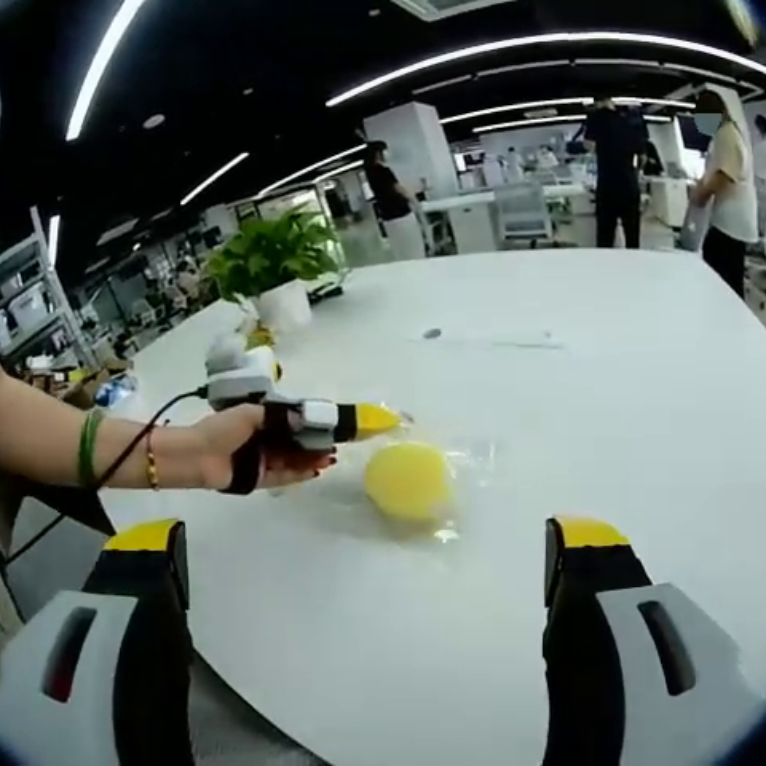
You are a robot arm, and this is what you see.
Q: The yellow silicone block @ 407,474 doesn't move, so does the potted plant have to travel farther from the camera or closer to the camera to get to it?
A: closer
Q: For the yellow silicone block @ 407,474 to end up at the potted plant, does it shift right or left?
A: left
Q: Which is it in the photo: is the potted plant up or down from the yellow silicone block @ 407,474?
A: up
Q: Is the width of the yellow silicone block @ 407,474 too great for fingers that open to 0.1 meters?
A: no
